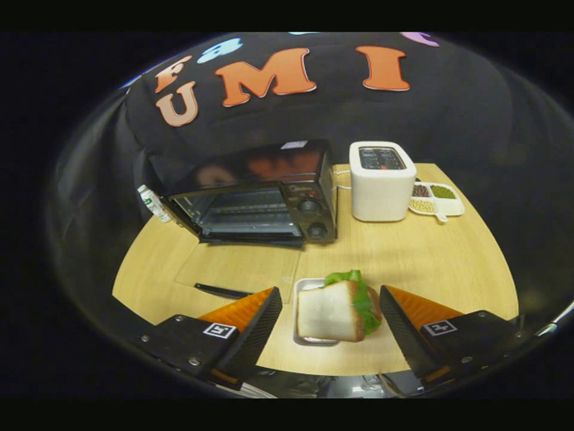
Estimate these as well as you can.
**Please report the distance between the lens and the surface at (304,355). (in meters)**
0.238m

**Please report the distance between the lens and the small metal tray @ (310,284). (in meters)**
0.311m

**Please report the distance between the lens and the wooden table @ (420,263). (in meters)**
0.307m

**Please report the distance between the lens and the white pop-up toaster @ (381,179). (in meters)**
0.315m

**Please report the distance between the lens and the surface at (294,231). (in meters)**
0.413m

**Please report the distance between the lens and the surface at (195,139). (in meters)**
0.794m

